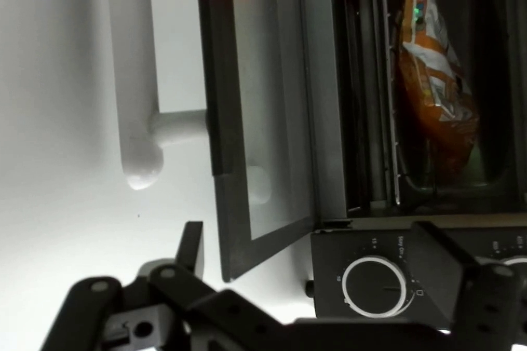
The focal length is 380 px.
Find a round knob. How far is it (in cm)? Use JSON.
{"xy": [372, 279], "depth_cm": 26.4}
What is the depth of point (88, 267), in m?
0.16
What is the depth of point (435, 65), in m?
0.28
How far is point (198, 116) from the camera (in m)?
0.16
